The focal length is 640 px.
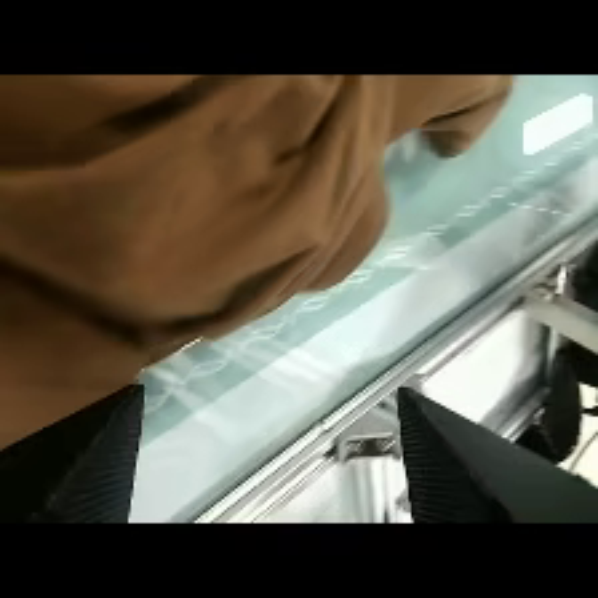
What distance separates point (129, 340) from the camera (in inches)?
10.63

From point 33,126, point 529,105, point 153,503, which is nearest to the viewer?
point 33,126

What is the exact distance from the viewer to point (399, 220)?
37.4cm

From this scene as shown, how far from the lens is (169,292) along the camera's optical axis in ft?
0.91

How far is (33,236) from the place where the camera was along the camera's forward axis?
0.23 meters

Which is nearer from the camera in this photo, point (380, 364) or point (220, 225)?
point (220, 225)

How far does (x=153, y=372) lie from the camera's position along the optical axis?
0.28 m

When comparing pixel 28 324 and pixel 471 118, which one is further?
pixel 471 118

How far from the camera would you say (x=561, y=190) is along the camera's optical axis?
0.50 meters

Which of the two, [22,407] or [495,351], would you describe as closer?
[22,407]

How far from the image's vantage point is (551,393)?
56.0cm

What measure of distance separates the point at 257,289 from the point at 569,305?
0.28 m

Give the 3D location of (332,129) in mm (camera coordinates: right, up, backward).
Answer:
(25, 84, -297)

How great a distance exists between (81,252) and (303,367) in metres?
0.15

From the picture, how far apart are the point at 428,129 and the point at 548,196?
177 mm

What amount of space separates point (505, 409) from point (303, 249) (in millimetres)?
319

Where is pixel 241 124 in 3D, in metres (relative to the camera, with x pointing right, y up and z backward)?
(-0.016, 0.080, -0.277)

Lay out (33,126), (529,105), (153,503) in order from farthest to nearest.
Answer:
(529,105) > (153,503) > (33,126)

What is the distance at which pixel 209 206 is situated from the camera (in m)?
0.28

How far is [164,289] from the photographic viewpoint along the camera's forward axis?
274 millimetres

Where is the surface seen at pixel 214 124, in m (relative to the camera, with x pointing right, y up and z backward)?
(-0.027, 0.077, -0.268)

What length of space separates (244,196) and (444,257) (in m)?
0.18

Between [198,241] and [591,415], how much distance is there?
43.0 centimetres
